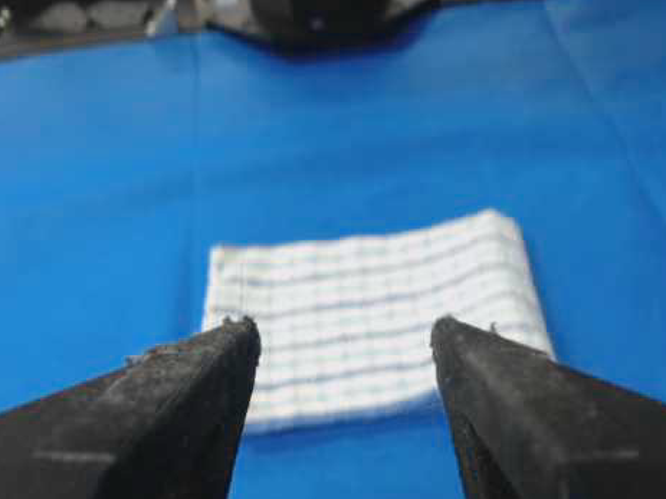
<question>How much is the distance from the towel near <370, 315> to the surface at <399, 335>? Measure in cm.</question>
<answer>2.3cm</answer>
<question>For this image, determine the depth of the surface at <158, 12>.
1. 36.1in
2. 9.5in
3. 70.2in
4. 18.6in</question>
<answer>1. 36.1in</answer>
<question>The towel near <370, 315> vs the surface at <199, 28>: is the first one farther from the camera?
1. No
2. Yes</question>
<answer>1. No</answer>
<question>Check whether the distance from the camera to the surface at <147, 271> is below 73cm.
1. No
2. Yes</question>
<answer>2. Yes</answer>
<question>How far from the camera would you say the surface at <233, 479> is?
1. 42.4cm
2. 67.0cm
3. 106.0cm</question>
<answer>1. 42.4cm</answer>
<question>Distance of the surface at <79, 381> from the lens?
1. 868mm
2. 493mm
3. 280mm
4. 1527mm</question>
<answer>2. 493mm</answer>
